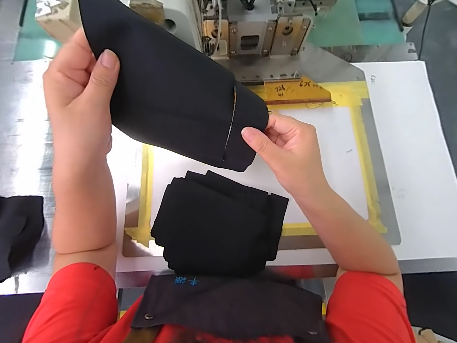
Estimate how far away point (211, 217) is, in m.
0.383
